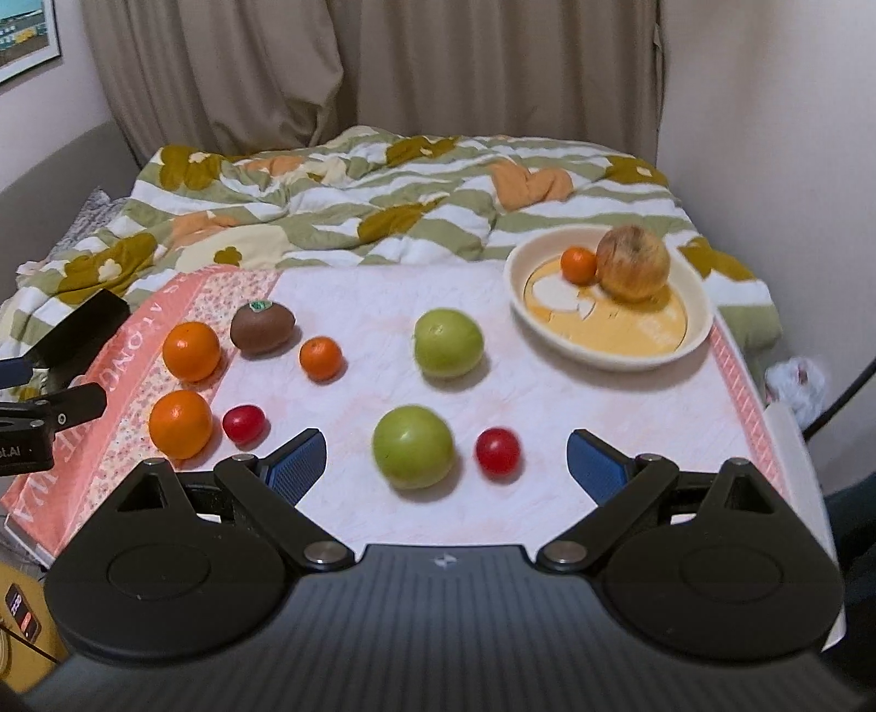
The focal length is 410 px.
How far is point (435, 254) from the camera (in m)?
0.714
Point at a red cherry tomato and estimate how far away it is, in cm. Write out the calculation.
Pixel: (497, 448)
Edge pixels: (474, 452), (520, 452)
Apparent size = 520 − 474 = 46 px
Real size ≈ 3.0 cm
Depth = focal length × real size / apparent size = 410 × 3.0 / 46 = 26.7 cm
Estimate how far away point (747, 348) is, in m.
0.496
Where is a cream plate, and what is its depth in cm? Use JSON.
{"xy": [530, 256], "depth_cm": 39.9}
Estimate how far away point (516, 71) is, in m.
1.186
